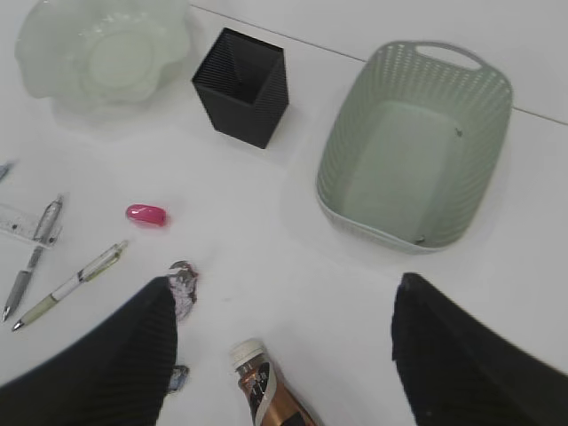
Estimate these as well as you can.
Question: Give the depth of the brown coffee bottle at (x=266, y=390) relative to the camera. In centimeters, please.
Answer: 40.5 centimeters

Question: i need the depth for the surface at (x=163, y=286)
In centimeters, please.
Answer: 10.8 centimeters

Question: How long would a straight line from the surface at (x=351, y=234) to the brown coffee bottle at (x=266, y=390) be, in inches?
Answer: 7.2 inches

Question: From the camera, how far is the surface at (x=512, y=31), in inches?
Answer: 22.0 inches

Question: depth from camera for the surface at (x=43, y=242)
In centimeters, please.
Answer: 50.4 centimeters

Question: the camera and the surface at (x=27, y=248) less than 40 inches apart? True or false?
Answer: true

